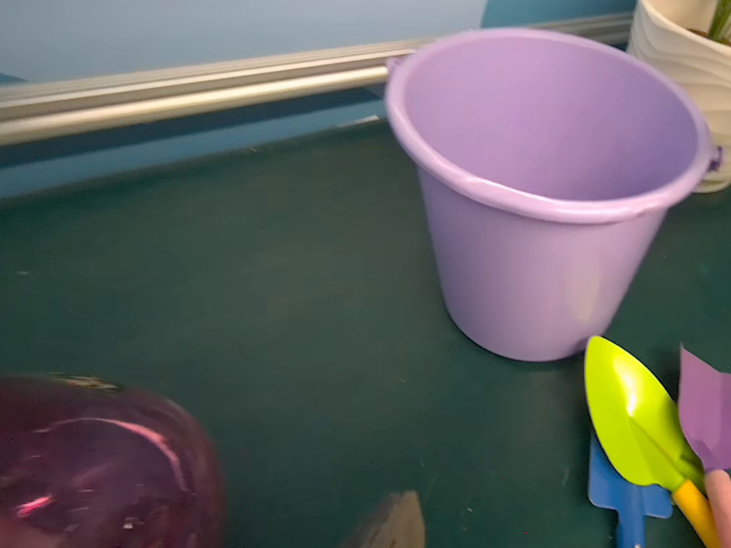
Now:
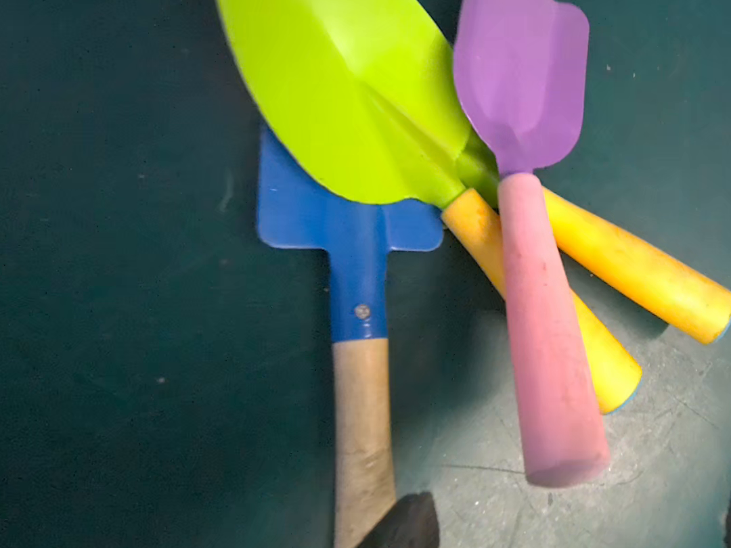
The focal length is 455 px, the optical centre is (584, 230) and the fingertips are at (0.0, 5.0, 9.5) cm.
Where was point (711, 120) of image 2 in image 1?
out of view
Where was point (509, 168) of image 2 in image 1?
[710, 467]
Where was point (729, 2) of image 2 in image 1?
out of view
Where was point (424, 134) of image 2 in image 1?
[660, 447]
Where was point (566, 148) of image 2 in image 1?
out of view
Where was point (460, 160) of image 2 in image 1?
[678, 462]
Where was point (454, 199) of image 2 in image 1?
[680, 486]
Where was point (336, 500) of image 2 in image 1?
out of view
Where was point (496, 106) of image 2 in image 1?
[697, 432]
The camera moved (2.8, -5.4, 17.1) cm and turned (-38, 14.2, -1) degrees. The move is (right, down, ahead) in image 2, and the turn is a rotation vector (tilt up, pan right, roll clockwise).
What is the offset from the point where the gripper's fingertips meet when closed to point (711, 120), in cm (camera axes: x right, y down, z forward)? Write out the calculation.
In image 1: out of view, so can't triangulate
Estimated depth ~ 24.7 cm
Right of the camera ~ 6.9 cm
Down from the camera ~ -5.6 cm
Offset = (right, down, depth) - fingertips = (6.9, -5.6, 24.7) - (0.0, 5.0, 9.5) = (6.9, -10.6, 15.2) cm
Would the fingertips close on that exact spot? no
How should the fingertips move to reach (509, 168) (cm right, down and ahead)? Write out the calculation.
In image 1: (710, 467)
Lens distortion: small
Corrected for the turn = (710, 467) rotated by (38, -14.2, 1) degrees = (583, 143)
Shift in x = 583 - 509 = 74 px
Pixels from centre = 583 - 584 = -1 px
Depth = (focal length * move right - pixels from centre * move ahead) / shift = (455 * 2.8 - (-1) * 17.1) / 74 = (1274 - (-17.1)) / 74 = 1291.1 / 74 = 17.4 cm
Right of the camera ~ -2.9 cm
Down from the camera ~ -2.2 cm
Offset = (right, down, depth) - fingertips = (-2.9, -2.2, 17.4) - (0.0, 5.0, 9.5) = (-2.9, -7.2, 7.9) cm
Would the fingertips close on that exact spot? no
